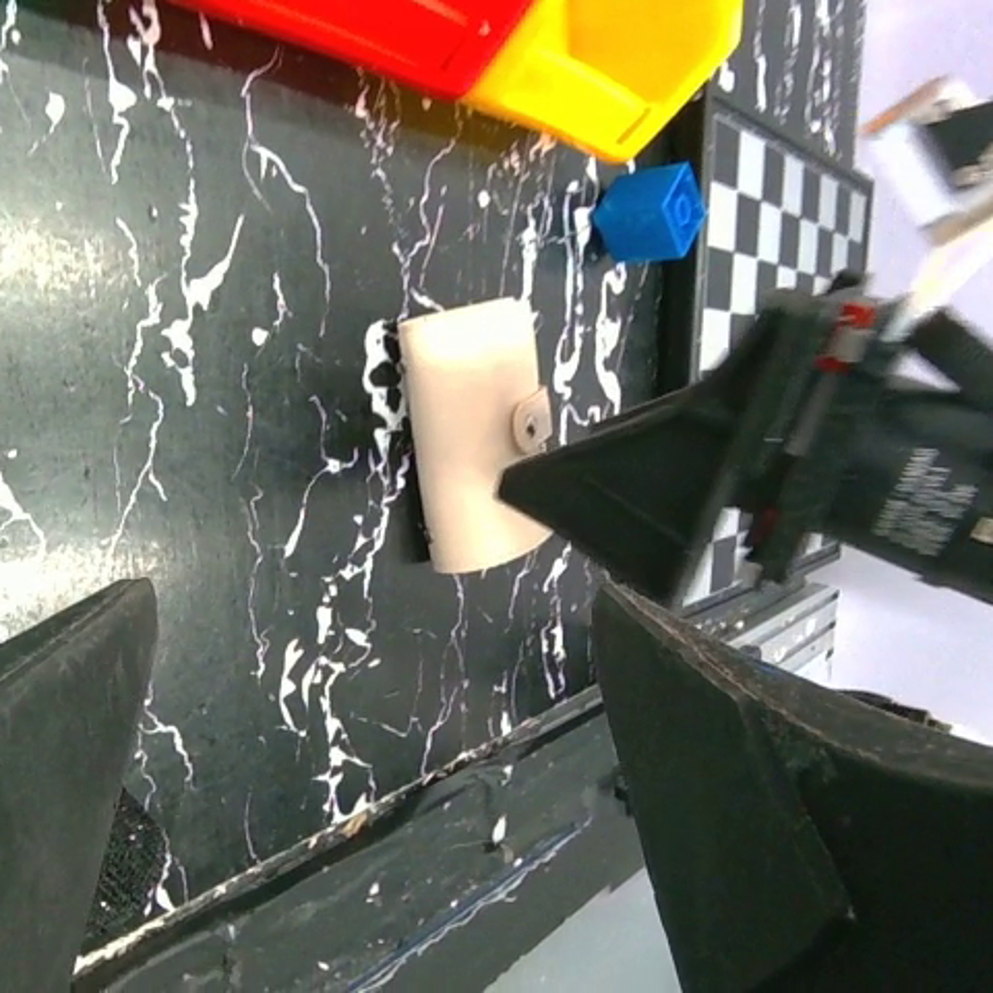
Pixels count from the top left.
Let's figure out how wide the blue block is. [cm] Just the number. 5.4
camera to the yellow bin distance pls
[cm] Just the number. 36.1
